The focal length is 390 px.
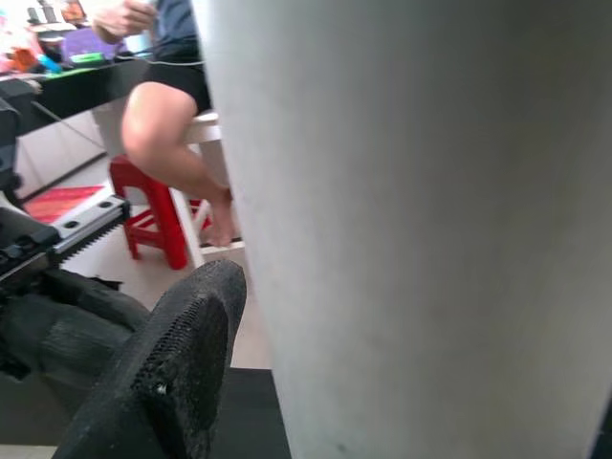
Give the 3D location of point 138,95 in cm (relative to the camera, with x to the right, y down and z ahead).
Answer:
(-39.9, -33.1, 93.1)

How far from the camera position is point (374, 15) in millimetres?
41

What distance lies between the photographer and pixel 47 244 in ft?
0.517

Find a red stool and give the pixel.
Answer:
(152, 209)

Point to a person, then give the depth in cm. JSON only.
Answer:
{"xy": [171, 133], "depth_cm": 94.0}

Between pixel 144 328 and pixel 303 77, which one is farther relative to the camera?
pixel 144 328

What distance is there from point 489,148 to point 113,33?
988 mm

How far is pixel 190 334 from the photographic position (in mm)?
66

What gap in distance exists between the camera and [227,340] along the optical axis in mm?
78

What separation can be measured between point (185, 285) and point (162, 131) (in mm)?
933

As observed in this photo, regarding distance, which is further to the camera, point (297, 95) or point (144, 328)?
point (144, 328)

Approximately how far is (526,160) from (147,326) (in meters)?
0.065

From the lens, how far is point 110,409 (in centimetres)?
5.7

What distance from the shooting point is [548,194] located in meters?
0.047

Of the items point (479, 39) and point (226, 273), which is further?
point (226, 273)

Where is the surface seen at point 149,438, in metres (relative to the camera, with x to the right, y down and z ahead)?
(-0.024, 0.032, 0.060)

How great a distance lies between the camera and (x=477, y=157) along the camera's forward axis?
0.045 meters

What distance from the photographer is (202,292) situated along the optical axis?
2.97 inches
